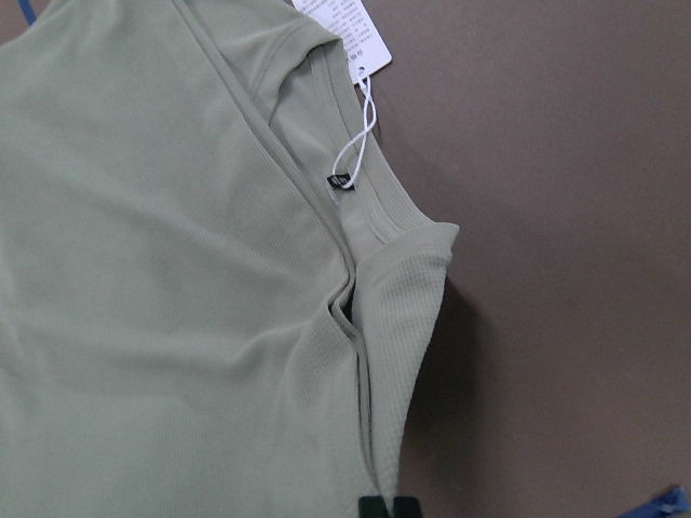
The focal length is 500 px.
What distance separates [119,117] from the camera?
0.38 metres

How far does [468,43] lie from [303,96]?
0.11 metres

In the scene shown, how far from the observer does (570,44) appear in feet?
0.92

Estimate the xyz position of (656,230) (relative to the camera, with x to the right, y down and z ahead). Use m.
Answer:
(0.158, -0.014, 0.254)

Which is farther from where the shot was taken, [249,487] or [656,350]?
[249,487]

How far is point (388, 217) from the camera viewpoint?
30.0cm

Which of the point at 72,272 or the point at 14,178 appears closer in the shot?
the point at 72,272

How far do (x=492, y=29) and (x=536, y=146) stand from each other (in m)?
0.08

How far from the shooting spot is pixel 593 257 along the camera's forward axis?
262 mm

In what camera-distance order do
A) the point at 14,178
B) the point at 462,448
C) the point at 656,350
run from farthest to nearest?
the point at 14,178, the point at 462,448, the point at 656,350

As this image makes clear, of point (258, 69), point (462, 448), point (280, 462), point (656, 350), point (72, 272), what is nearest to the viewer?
point (656, 350)

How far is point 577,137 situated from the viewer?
0.27 metres

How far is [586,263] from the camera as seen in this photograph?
0.26m

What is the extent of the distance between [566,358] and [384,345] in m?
0.11

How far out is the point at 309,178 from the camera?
322mm

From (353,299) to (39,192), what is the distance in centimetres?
27.9

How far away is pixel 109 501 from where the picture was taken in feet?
1.08

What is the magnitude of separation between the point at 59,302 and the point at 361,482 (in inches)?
11.48

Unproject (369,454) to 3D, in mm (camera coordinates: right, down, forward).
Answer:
(9, 77, 193)

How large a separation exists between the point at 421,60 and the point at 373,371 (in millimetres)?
197

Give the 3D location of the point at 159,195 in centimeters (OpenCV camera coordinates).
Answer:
(-13.4, -4.4, 35.8)

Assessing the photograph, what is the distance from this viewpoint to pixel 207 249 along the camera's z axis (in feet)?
1.11

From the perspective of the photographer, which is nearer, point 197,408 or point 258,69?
point 197,408
